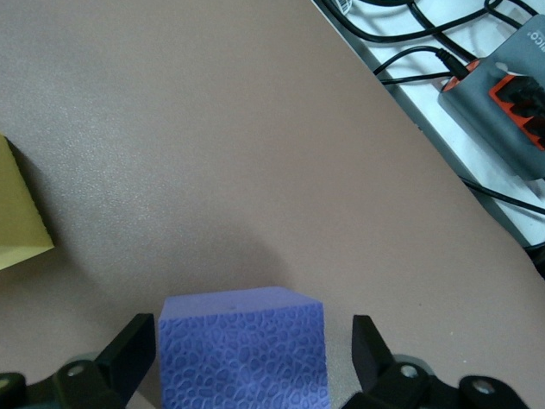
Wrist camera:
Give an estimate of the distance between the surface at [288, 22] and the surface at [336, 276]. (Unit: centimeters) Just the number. 16.1
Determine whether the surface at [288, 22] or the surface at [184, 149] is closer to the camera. surface at [184, 149]
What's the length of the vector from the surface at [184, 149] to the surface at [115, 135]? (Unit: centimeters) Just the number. 3.6
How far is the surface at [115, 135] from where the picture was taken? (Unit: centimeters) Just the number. 17.5
